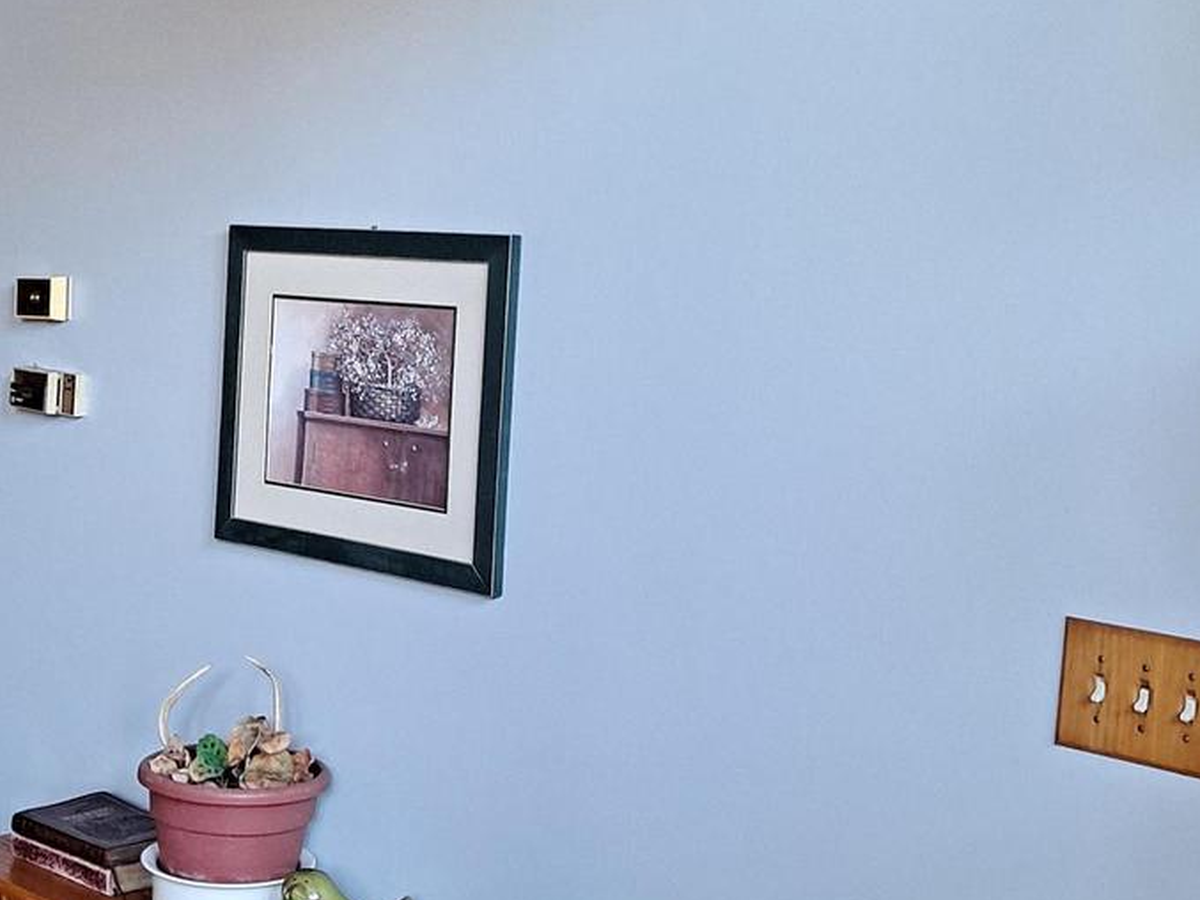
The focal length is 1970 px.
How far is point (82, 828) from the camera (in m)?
2.960
